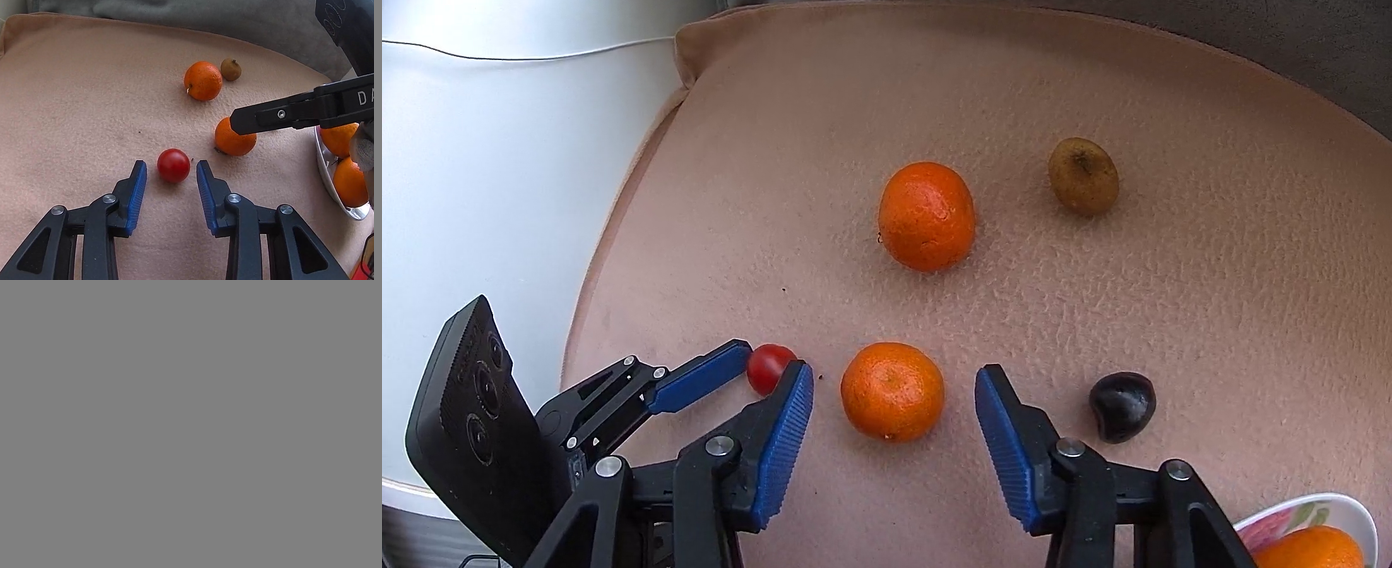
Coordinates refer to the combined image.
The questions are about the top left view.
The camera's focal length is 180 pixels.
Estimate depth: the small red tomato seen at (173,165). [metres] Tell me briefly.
About 0.12 meters.

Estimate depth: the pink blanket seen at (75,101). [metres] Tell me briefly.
About 0.15 meters.

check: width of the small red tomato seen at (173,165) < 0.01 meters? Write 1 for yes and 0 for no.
0

